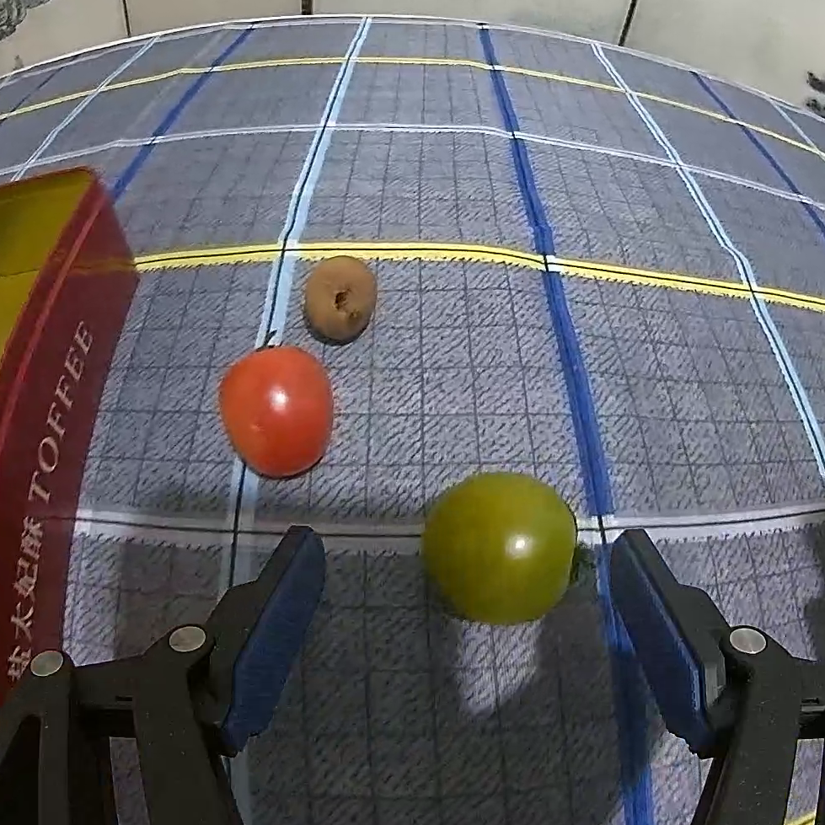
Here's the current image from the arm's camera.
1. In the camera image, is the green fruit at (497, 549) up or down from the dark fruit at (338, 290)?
down
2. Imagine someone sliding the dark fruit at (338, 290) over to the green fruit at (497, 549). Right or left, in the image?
right
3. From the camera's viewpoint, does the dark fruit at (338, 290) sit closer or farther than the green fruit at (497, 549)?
farther
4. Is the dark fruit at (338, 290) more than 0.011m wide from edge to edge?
yes
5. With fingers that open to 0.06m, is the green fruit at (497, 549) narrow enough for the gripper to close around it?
yes
